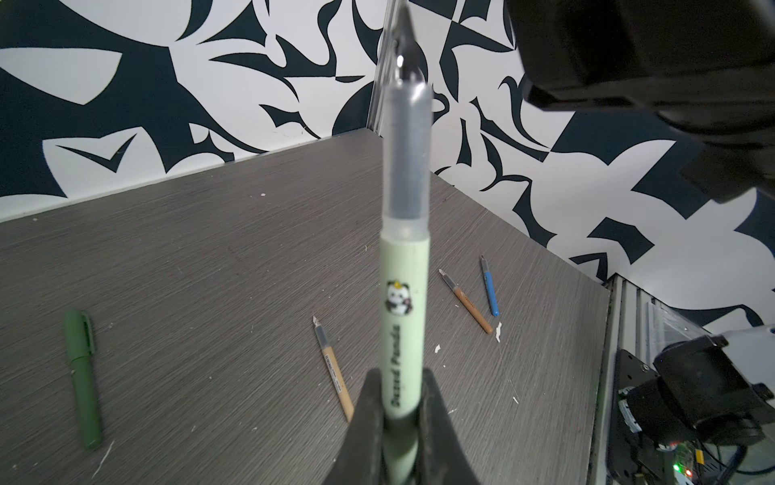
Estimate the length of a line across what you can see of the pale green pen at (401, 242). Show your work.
Actual span ≈ 1.1 cm
Edge pixels: (380, 242), (429, 243)
Span in the image = sqrt((429 - 380)^2 + (243 - 242)^2) = 49 px
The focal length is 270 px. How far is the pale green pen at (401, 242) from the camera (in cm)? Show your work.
Distance = focal length * actual span / span in the image = 270 * 1.1 / 49 = 6.1 cm
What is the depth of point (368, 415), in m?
0.07
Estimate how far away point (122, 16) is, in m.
0.35
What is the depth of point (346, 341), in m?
0.35
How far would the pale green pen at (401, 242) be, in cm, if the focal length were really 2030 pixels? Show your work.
Distance = focal length * actual span / span in the image = 2030 * 1.1 / 49 = 45.6 cm
